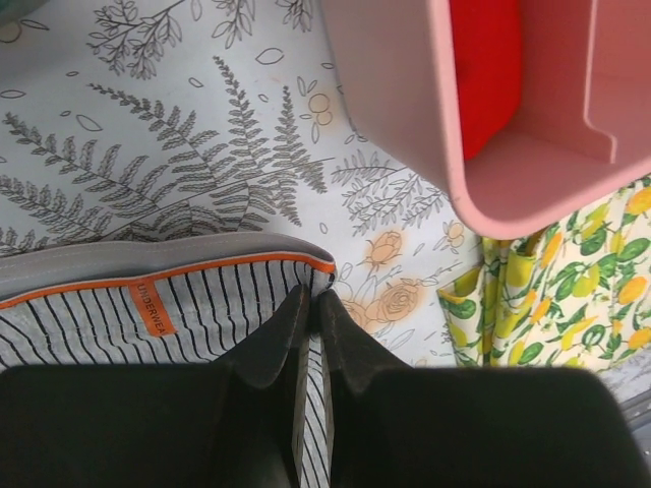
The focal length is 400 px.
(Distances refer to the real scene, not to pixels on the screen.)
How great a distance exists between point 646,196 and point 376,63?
0.22m

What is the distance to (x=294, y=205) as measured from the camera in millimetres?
181

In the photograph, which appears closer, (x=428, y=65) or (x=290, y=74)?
(x=428, y=65)

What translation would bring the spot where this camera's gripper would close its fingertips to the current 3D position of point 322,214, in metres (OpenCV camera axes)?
(0.004, -0.034, 0.039)

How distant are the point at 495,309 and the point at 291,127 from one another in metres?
0.17

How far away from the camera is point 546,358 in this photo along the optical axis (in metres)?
0.29

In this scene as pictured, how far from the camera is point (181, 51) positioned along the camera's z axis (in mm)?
139

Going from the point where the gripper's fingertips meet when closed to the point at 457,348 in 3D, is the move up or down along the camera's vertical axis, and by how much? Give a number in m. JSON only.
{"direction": "down", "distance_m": 0.049}

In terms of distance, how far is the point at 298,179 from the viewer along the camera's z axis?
17.6 centimetres

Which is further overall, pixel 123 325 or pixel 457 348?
pixel 457 348

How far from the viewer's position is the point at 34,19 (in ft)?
0.40

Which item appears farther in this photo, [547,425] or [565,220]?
[565,220]

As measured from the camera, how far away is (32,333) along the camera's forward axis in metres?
0.16

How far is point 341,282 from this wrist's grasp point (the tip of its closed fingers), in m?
0.06

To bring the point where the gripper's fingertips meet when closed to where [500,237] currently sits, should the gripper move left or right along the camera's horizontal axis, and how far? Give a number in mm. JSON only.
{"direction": "right", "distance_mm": 54}

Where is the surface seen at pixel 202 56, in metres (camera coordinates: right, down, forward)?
(-0.041, -0.068, 0.142)

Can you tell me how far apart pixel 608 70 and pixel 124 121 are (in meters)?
0.19

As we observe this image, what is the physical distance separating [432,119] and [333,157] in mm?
85

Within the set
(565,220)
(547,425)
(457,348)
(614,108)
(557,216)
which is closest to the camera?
(547,425)

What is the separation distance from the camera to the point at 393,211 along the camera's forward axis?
0.663ft

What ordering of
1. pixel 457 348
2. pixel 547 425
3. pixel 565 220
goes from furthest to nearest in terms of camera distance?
pixel 457 348, pixel 565 220, pixel 547 425

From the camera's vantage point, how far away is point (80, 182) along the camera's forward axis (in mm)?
146

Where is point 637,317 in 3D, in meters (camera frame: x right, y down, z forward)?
(0.239, 0.052, 0.295)

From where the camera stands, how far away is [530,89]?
138 mm

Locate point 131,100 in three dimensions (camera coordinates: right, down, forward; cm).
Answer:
(-6.6, -5.2, 14.0)

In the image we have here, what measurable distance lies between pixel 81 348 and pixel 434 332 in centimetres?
19.7
